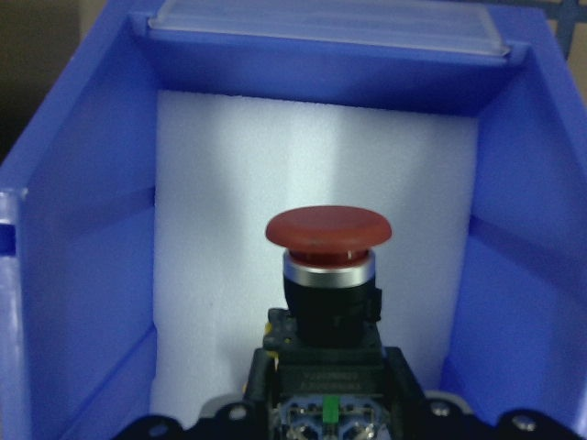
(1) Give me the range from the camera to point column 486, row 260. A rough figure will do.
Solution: Around 21 cm.
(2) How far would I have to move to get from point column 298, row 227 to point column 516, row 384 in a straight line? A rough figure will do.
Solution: Around 12 cm.
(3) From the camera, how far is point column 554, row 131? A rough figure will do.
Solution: Around 16 cm.
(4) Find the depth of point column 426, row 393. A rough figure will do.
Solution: Around 12 cm.
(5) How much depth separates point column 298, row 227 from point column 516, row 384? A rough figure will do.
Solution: Around 4 cm.
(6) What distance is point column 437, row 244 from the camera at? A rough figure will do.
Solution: Around 23 cm.
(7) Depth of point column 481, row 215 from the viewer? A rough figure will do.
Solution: Around 22 cm.
